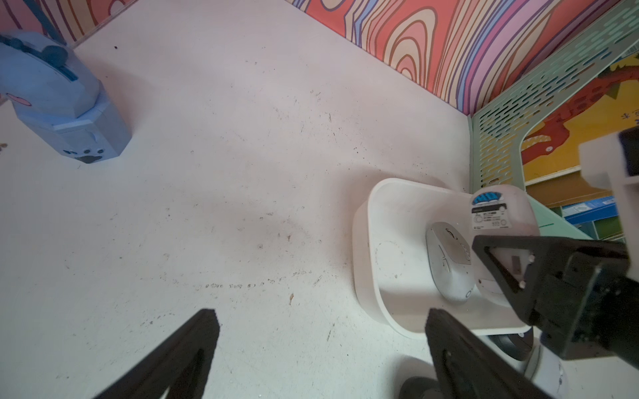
Q: Is the gripper going to be short of the white mouse located at [447, 245] even after moving 10 cm in the direction it points?
A: Yes
Q: Tell me whether the white mouse located at [447, 245] is left or right of the end effector.
A: Right
